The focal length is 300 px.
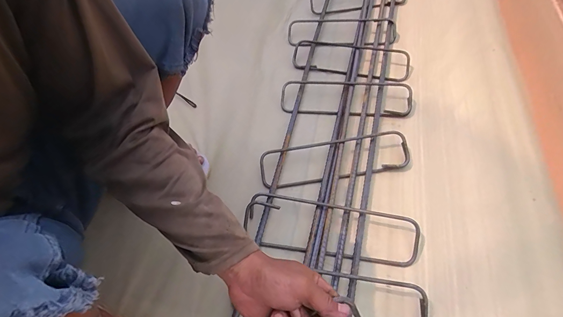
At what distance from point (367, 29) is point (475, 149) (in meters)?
0.47

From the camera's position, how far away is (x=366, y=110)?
2.341ft

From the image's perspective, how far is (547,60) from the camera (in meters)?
0.90

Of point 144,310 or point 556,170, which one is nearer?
point 144,310

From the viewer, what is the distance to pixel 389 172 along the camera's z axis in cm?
62.2

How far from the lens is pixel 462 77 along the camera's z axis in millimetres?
984

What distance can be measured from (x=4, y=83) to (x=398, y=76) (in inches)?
31.36

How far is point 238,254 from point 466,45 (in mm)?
1034

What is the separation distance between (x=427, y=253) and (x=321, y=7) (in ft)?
2.63

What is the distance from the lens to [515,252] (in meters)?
0.52

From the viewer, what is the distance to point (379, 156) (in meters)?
0.67

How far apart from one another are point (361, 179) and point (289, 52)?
17.90 inches

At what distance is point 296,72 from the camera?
31.97 inches

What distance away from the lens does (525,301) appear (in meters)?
0.48

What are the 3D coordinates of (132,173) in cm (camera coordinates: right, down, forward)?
(-15.9, 1.6, 32.0)

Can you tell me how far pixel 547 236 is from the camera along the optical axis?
20.66 inches

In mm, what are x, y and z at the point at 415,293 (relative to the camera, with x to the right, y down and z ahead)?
(220, 220, 492)

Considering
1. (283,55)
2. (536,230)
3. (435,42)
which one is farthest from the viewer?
(435,42)

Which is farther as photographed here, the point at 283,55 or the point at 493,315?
the point at 283,55

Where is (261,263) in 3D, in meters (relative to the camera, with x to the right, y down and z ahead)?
(-0.020, 0.105, 0.303)

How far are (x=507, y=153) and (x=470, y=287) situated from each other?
0.31 metres

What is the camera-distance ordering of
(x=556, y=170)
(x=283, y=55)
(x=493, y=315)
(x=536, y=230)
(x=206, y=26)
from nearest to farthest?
(x=206, y=26)
(x=493, y=315)
(x=536, y=230)
(x=556, y=170)
(x=283, y=55)

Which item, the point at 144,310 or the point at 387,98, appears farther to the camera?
the point at 387,98
